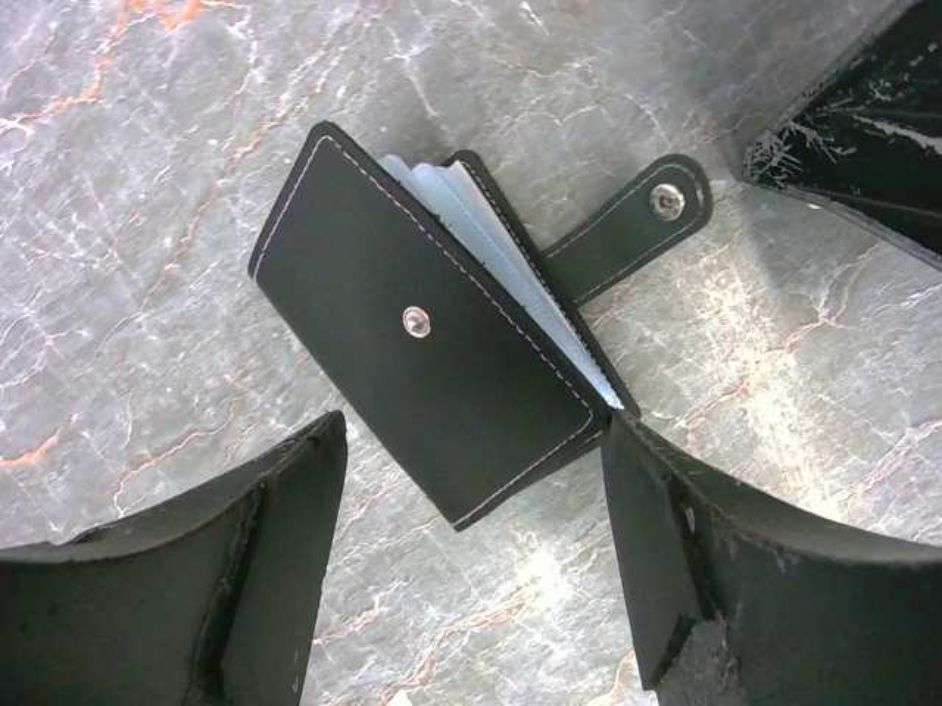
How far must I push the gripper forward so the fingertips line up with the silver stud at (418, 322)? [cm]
About 2.2cm, forward only.
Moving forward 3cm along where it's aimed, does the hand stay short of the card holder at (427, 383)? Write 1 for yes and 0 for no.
0
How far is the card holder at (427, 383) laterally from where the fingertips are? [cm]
Close to 1.2cm to the left.
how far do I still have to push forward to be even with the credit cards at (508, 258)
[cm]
Roughly 5.0cm ahead of the tips.
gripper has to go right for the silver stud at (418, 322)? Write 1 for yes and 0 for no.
0
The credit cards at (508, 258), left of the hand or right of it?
For the credit cards at (508, 258), it's right.
